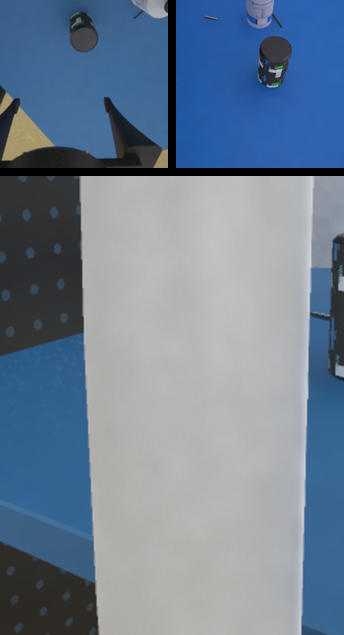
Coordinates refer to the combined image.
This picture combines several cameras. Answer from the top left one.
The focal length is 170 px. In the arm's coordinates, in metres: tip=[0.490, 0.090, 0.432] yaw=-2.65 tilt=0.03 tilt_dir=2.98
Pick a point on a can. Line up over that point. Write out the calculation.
Can: pixel (82, 32)
Spot straight below the gripper: (64, 7)
Gap right in the picture ≈ 0.041 m
Gap up in the picture ≈ -0.027 m
Picture right, in the arm's axes = (cos(yaw), sin(yaw)) = (cos(-2.65), sin(-2.65)) = (-0.882, -0.472)
Picture up, in the arm's axes = (-sin(yaw), cos(yaw)) = (0.472, -0.882)
Move = gap right * picture right + gap up * picture up = 0.041 * (-0.882, -0.472) + (-0.027) * (0.472, -0.882) = (-0.049, 0.004) m
Target = tip + move = (0.490, 0.090) + (-0.049, 0.004) = (0.441, 0.094) m
Length of the move = sqrt((-0.049)^2 + 0.004^2) = 0.049 m
Lined up to begin with (within 0.02 m)? 0.049 >= 0.02, so no
